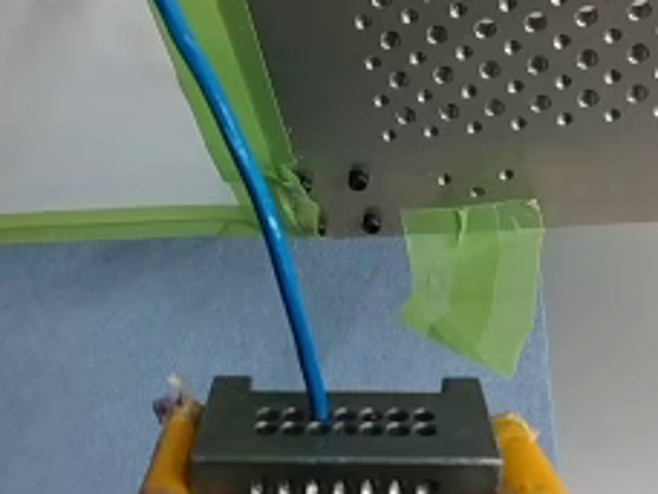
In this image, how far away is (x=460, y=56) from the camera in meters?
0.381

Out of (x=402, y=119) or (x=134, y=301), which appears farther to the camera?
(x=134, y=301)

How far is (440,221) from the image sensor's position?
0.453 m

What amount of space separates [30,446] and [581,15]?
0.516 metres

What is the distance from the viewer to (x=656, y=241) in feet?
1.960

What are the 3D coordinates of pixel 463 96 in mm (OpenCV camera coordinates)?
(60, -67, 394)

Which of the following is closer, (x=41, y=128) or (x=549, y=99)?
(x=549, y=99)

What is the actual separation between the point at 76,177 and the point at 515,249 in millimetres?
240

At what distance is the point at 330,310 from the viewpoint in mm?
605

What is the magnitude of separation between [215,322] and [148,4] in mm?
286

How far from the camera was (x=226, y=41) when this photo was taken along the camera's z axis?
394 millimetres

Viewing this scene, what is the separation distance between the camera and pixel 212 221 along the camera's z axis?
0.493 meters

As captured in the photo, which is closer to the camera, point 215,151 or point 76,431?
point 215,151

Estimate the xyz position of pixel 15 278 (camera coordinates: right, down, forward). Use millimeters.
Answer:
(-220, 23, 614)

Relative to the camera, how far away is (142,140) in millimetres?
450

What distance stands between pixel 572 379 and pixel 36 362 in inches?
15.99

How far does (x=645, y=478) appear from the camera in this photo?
0.706 metres
